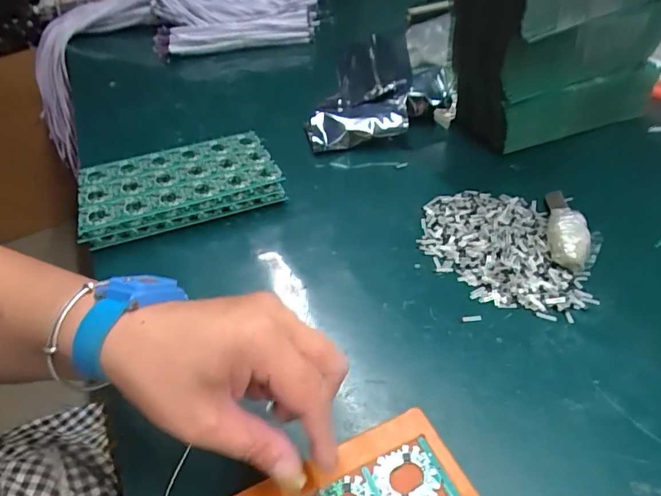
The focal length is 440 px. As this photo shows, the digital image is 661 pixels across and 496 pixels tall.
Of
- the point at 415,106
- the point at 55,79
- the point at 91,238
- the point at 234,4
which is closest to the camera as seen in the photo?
the point at 91,238

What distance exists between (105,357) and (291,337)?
0.297 ft

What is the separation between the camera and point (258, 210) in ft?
1.525

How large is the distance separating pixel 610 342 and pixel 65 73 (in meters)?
1.047

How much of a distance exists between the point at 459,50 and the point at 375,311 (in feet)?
1.039

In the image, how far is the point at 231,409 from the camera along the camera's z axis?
211 millimetres

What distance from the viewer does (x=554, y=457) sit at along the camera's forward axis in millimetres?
270

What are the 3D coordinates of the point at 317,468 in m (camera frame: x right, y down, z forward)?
(-0.008, 0.128, 0.257)

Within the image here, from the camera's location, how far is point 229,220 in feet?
1.493

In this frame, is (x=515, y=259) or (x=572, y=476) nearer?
(x=572, y=476)

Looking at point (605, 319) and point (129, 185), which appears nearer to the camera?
point (605, 319)

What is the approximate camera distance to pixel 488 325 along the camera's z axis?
34.7 cm

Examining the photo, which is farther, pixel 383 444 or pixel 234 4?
pixel 234 4

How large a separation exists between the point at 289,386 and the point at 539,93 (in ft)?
1.504

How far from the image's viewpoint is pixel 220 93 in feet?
2.384

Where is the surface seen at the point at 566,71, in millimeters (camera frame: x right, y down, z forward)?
(263, -196, 493)

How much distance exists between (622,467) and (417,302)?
0.170 meters

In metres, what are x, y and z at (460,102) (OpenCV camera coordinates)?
(0.165, -0.185, 0.560)

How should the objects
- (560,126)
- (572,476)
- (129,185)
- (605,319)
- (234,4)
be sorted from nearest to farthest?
(572,476), (605,319), (129,185), (560,126), (234,4)

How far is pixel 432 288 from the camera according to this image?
37.9cm

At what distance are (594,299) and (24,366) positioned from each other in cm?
41.7

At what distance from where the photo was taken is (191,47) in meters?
0.971

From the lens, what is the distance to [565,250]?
0.374 metres
